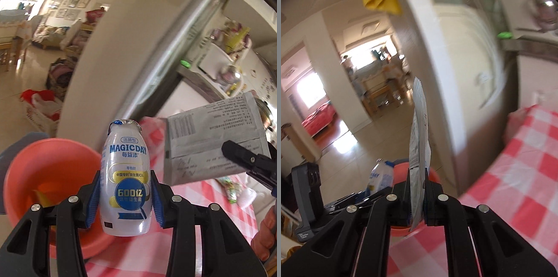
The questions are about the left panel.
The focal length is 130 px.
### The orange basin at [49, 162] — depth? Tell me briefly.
Maybe 0.240 metres.

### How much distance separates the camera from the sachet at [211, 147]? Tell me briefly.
0.128 metres from the camera.

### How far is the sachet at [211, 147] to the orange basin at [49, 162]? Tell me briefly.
Estimated: 0.302 metres.

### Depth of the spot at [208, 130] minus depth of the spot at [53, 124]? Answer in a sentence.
I'd say -0.569 metres.

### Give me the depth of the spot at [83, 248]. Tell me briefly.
0.119 metres.

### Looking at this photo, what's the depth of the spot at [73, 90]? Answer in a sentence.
The depth is 0.383 metres.

